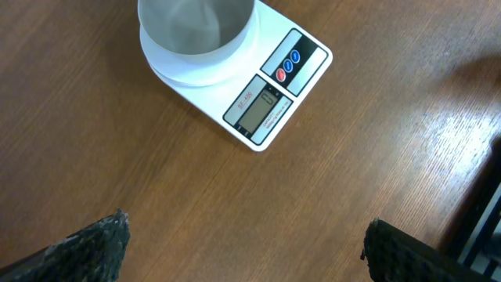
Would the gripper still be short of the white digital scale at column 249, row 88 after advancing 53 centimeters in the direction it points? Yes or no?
no

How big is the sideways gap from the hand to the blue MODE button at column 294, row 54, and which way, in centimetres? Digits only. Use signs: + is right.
+5.3

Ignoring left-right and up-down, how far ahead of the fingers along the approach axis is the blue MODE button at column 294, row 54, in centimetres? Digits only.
25.0

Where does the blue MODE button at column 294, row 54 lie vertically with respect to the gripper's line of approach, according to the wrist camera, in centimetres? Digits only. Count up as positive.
+3.2

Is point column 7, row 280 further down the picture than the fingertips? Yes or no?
yes

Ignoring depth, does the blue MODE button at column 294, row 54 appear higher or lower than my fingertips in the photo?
higher

